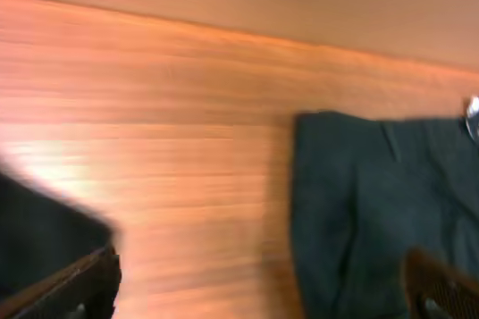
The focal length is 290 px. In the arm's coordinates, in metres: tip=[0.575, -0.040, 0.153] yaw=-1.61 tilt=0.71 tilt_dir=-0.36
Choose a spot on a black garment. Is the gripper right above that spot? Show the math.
Black garment: at (401, 188)
Spot straight below the gripper: (210, 236)
Gap right in the picture ~ 0.192 m
Gap up in the picture ~ 0.048 m
Picture right, in the arm's axes = (cos(yaw), sin(yaw)) = (cos(-1.61), sin(-1.61)) = (-0.039, -0.999)
Picture up, in the arm's axes = (-sin(yaw), cos(yaw)) = (0.999, -0.039)
Move = gap right * picture right + gap up * picture up = 0.192 * (-0.039, -0.999) + 0.048 * (0.999, -0.039) = (0.040, -0.194) m
Target = tip + move = (0.575, -0.040) + (0.040, -0.194) = (0.615, -0.234) m
Distance to move = sqrt(0.040**2 + (-0.194)**2) = 0.198 m
Lined up (within 0.02 m)? 0.198 >= 0.02, so no
